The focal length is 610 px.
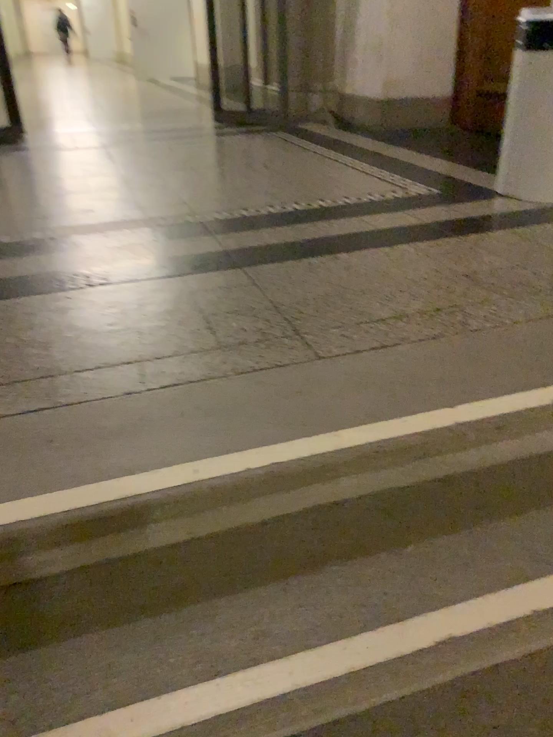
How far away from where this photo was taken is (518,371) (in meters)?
1.33

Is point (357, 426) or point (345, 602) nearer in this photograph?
point (345, 602)

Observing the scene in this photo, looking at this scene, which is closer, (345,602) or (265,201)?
(345,602)

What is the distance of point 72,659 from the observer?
92 centimetres

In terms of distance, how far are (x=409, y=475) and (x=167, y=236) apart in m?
1.47

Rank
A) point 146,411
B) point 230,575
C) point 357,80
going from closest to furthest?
point 230,575 → point 146,411 → point 357,80

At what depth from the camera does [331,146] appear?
408 cm

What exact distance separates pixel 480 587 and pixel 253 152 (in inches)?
134

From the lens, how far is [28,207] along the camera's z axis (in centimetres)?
286

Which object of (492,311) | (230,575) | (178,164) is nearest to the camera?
(230,575)

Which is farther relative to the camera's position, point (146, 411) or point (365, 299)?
point (365, 299)

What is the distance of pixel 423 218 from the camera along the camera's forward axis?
2424mm

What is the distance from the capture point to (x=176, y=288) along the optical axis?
185cm

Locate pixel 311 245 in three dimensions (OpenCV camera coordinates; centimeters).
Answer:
(13, -42, 220)

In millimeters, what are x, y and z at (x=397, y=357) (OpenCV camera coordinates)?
(283, -8, 1414)

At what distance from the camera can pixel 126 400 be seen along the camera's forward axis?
129 cm

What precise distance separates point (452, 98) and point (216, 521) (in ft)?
14.0

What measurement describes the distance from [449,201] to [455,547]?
76.3 inches

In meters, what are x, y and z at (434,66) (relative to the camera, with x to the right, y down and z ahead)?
(1.16, -2.14, 4.44)

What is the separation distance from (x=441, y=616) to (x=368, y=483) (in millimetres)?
314

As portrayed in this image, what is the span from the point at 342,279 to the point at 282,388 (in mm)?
682

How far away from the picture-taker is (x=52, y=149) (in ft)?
14.0

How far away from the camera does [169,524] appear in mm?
1114
